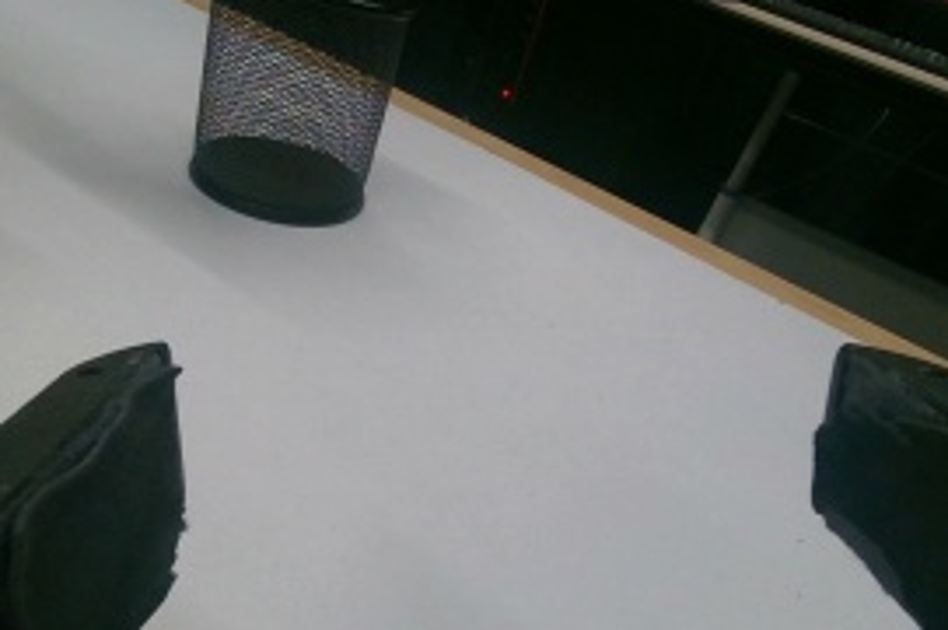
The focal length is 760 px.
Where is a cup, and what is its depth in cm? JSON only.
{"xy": [306, 19], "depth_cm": 28.9}
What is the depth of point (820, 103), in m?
1.557
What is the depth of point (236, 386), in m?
0.237
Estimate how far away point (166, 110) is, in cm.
40.6
